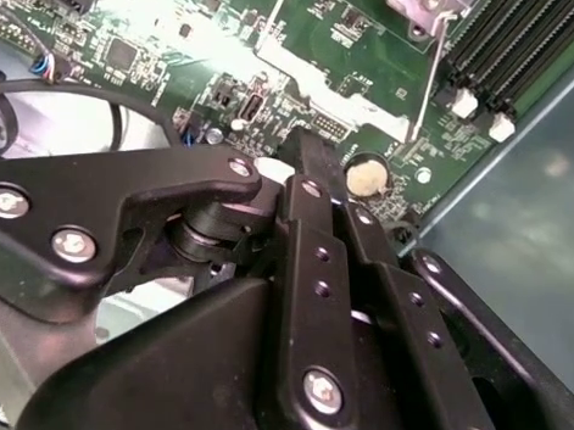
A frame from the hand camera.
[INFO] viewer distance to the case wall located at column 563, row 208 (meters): 0.217
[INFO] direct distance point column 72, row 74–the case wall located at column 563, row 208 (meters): 0.225
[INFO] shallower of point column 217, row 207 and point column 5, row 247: point column 5, row 247
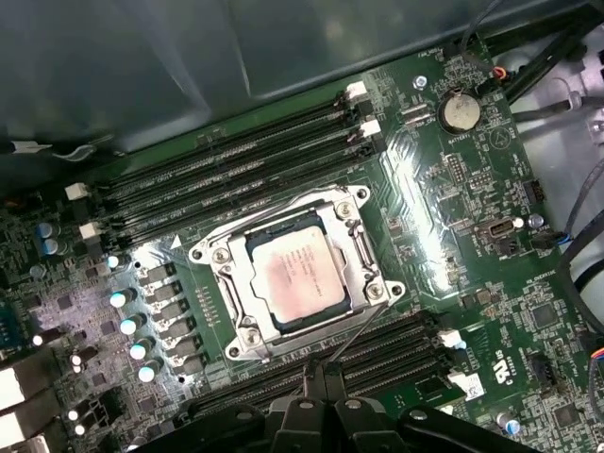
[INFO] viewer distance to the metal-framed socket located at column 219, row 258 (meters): 0.195
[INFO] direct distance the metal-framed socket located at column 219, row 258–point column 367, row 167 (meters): 0.093
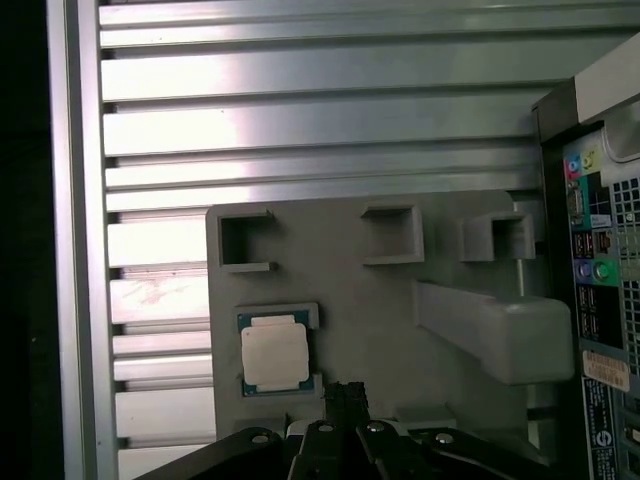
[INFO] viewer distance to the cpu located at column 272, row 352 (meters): 0.260
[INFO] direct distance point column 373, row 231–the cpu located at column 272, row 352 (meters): 0.107
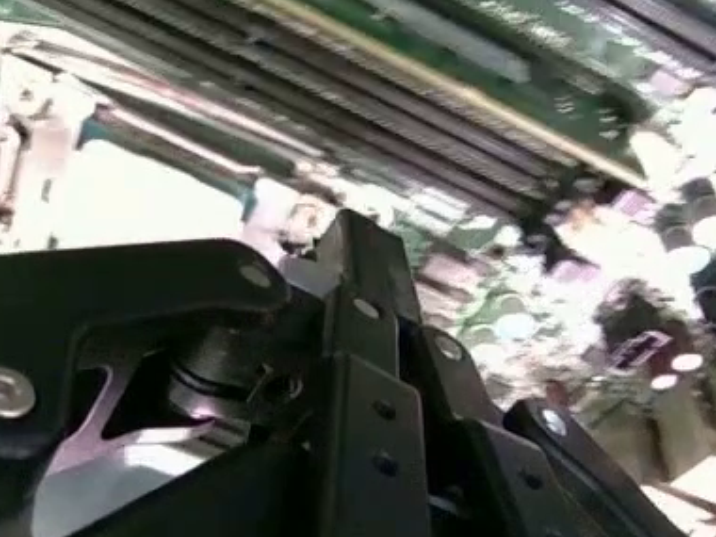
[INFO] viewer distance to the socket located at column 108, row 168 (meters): 0.169
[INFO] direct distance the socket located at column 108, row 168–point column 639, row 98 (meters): 0.115
